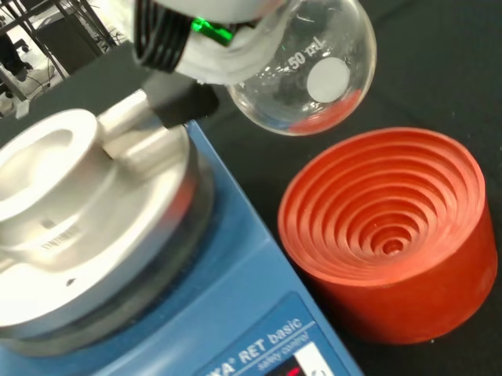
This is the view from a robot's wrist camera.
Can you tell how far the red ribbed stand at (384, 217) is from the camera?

Approximately 25.5 centimetres.

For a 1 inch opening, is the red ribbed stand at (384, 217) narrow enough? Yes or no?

no

